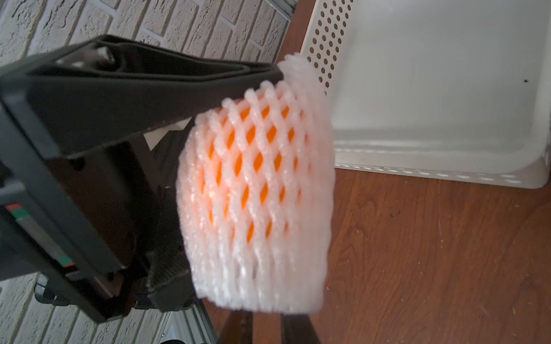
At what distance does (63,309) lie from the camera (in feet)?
1.64

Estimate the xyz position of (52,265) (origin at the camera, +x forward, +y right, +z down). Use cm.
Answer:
(8.5, -7.9, 3.1)

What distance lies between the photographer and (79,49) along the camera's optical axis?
0.235 ft

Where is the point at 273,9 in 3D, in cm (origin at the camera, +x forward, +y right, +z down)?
(63.2, -0.5, -41.1)

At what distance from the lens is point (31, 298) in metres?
0.47

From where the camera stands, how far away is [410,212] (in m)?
0.25

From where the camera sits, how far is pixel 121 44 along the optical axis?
7.8 cm

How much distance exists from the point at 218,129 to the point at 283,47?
55.3cm

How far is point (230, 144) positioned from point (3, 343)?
0.71 m

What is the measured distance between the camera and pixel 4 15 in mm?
377

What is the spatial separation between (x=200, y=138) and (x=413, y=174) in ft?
0.78

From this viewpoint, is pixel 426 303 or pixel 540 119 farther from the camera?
pixel 426 303

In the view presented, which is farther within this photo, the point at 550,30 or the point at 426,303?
the point at 426,303

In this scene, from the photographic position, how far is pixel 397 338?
0.23 metres

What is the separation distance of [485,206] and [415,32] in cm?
20.8

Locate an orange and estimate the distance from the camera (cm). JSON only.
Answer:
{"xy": [252, 156], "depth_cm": 7.5}

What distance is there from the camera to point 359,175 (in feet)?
1.01

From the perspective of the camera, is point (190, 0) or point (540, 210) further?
point (190, 0)
